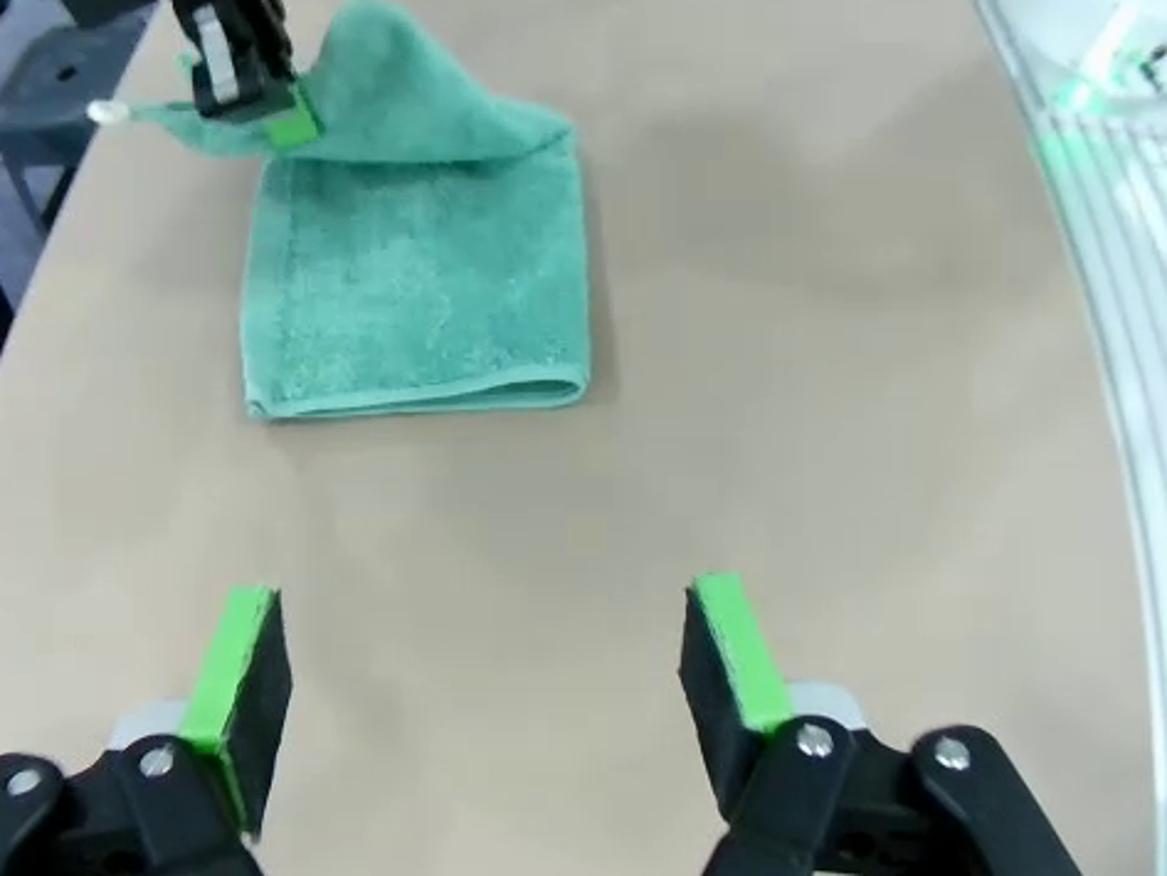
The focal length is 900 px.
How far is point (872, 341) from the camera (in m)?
0.414
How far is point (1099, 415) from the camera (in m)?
0.381
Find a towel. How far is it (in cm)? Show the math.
Position in the image: (418, 272)
Endpoints: (243, 296), (575, 151)
Span in the image = sqrt((575 - 243)^2 + (296 - 151)^2) = 362 px
Physical span ≈ 19.2 cm
Distance = focal length * physical span / span in the image = 900 * 19.2 / 362 = 47.7 cm
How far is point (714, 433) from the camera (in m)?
0.399
